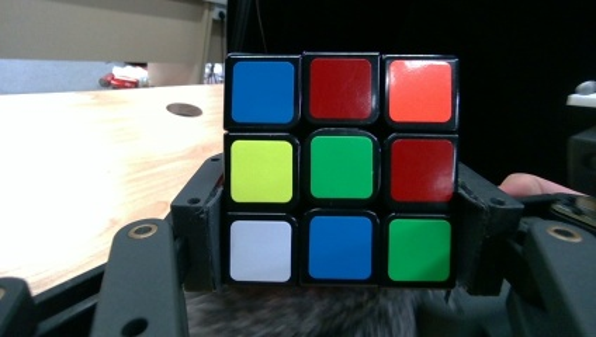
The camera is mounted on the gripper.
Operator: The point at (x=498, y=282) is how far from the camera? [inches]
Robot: Around 3.0in.
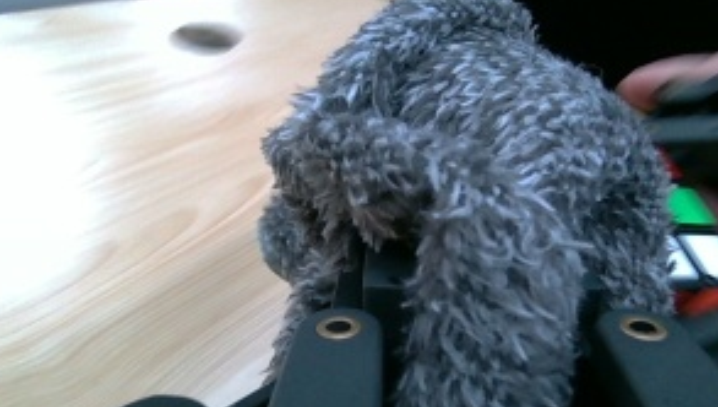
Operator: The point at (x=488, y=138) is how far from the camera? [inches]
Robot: Around 3.3in.
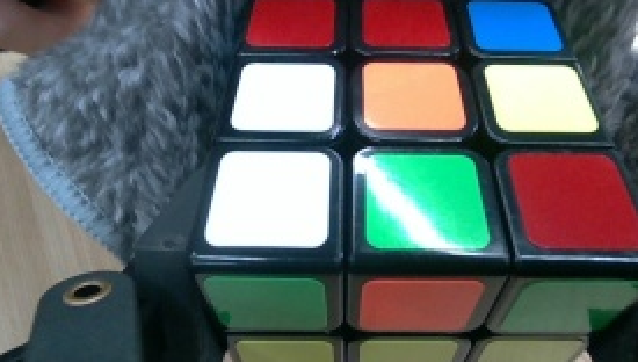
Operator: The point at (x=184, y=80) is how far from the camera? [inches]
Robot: Around 4.7in.
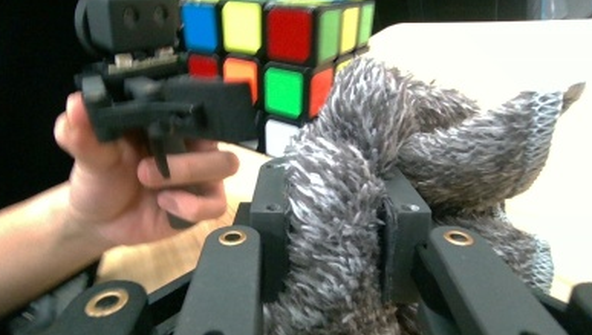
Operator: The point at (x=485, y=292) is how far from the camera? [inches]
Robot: Around 2.1in.
